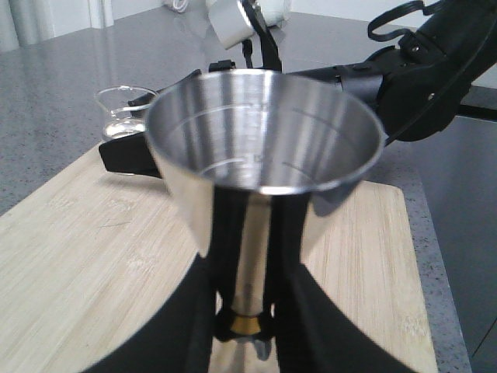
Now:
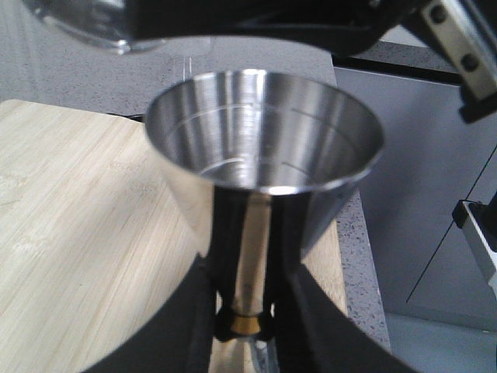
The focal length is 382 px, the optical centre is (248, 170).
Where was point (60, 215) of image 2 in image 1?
[164, 236]
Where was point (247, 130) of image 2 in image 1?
moved
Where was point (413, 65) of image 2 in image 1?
[483, 106]
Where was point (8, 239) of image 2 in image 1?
[124, 255]
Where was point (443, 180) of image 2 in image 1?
out of view
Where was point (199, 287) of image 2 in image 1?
on the gripper
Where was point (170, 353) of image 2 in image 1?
on the gripper
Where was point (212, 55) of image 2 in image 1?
hidden
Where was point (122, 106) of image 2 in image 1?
hidden
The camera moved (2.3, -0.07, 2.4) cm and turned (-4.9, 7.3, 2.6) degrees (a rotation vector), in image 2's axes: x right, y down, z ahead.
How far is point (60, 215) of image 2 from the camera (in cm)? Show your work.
Match in image 1: (164, 236)
Lens distortion: small
With the camera's turn undone = (164, 236) rotated by (4.9, -7.3, -2.6) degrees = (115, 209)
Shift in x = 115 - 60 = 55 px
Pixels from centre = 115 - 248 = -133 px
Depth = (focal length × move right - pixels from centre × move ahead) / shift = (382 × 2.3 - (-133) × 2.4) / 55 = (878.6 - (-319.2)) / 55 = 1197.8 / 55 = 21.8 cm
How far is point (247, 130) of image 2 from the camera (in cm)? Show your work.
Match in image 1: it moved, so can't triangulate
Estimated depth ≈ 11.6 cm
